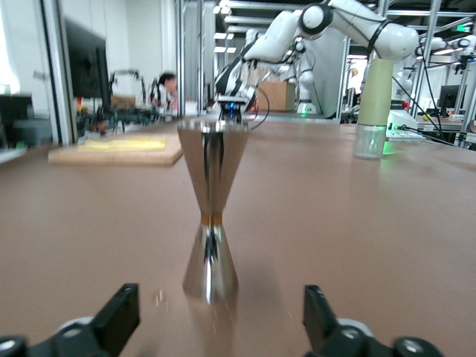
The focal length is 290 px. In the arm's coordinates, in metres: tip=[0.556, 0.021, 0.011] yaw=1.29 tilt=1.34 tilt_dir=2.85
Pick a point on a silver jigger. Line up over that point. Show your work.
Silver jigger: pixel (212, 144)
Where the gripper would land: (221, 323)
Offset right in the picture ≈ -0.007 m
Offset up in the picture ≈ 0.026 m
Picture right, in the arm's axes = (cos(yaw), sin(yaw)) = (cos(1.29), sin(1.29)) = (0.277, 0.961)
Picture up, in the arm's axes = (-sin(yaw), cos(yaw)) = (-0.961, 0.277)
Move = offset right × picture right + offset up × picture up = -0.007 × (0.277, 0.961) + 0.026 × (-0.961, 0.277) = (-0.027, 0.000) m
Target = tip + move = (0.556, 0.021) + (-0.027, 0.000) = (0.529, 0.021) m
Distance to move = √((-0.027)² + 0.000²) = 0.027 m
Lined up to begin with (within 0.02 m)? 0.027 ≥ 0.02, so no
